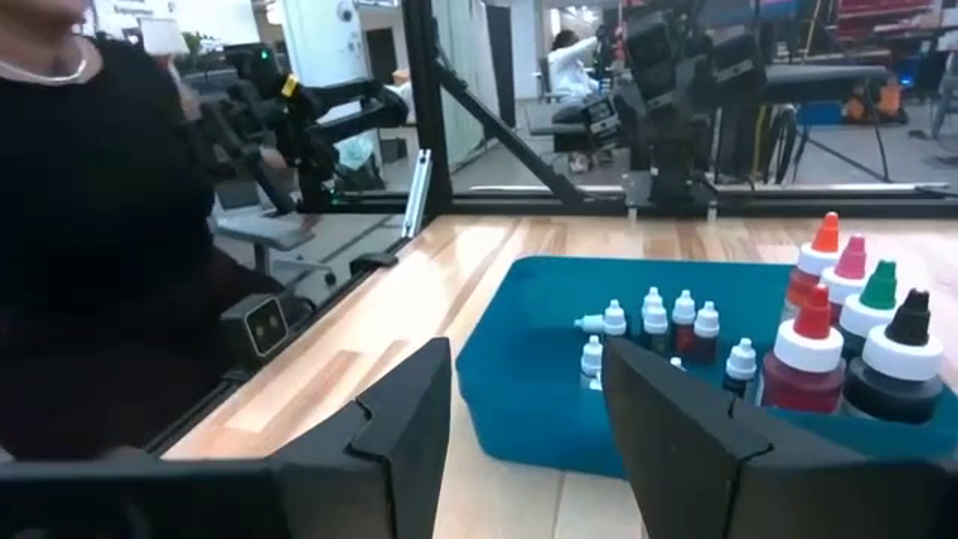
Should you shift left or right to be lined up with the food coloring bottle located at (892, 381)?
right
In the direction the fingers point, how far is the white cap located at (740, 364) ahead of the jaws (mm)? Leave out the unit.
184
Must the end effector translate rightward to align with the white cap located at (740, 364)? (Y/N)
Y
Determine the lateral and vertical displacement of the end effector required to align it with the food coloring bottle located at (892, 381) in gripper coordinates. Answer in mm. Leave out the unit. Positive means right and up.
184, -73
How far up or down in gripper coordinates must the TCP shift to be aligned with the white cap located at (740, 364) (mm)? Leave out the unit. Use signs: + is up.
-115
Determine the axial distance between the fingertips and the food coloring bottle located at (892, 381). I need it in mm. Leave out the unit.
99
